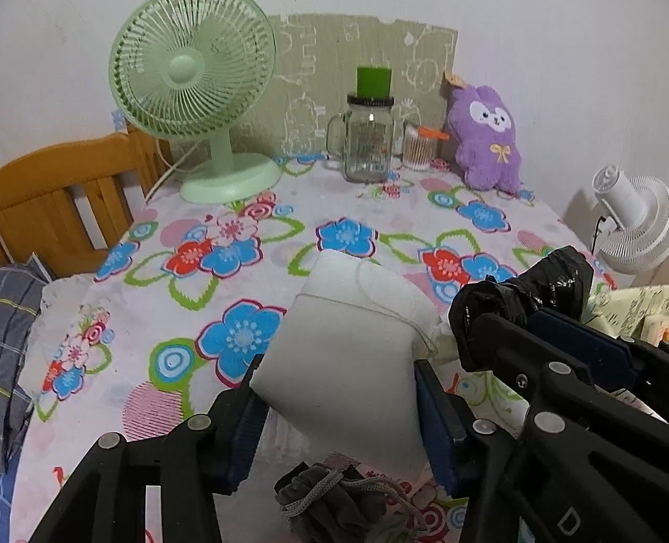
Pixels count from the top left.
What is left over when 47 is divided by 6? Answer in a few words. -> A remainder of 5
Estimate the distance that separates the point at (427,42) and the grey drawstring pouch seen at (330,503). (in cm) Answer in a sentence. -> The Euclidean distance from the point at (427,42) to the grey drawstring pouch seen at (330,503) measures 65.8 cm.
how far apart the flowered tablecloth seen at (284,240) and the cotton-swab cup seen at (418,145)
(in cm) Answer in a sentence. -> The straight-line distance between the flowered tablecloth seen at (284,240) and the cotton-swab cup seen at (418,145) is 31.3 cm.
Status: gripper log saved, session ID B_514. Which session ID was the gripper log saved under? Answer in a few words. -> B_514
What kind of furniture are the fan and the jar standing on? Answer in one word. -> Table
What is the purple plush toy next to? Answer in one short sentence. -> The purple plush toy is next to a small clear container with an orange lid.
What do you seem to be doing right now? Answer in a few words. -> Gripping a white bundle to move it
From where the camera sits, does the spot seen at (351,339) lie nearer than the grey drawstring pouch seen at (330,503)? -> Yes
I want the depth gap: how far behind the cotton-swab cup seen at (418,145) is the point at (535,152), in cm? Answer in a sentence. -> In this image, the point at (535,152) is behind the cotton-swab cup seen at (418,145) by roughly 8.9 cm.
